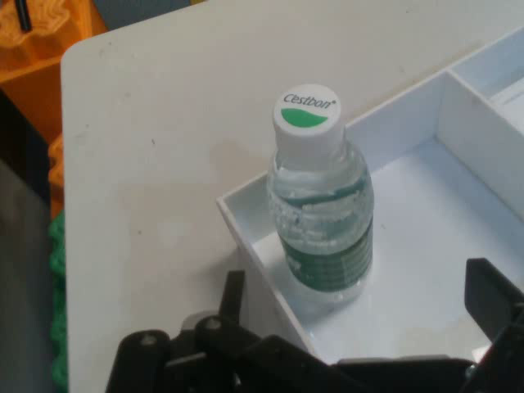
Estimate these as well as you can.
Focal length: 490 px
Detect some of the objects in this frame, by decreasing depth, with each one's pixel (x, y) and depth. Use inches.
- orange plastic part: [56, 174], 28.9 in
- orange plastic part: [29, 62], 28.4 in
- white divided tray: [444, 155], 16.2 in
- clear plastic water bottle: [320, 191], 9.7 in

